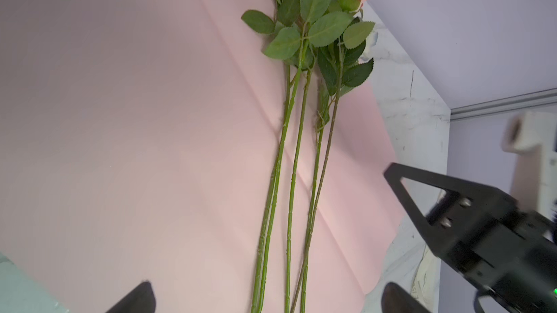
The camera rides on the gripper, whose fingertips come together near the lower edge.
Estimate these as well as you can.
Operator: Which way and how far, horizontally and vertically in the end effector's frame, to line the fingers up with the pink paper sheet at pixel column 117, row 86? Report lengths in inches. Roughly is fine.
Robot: left: 6 in, then up: 2 in
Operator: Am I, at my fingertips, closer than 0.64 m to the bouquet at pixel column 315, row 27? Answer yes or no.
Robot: yes
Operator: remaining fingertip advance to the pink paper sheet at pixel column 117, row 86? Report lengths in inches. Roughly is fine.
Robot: 6 in
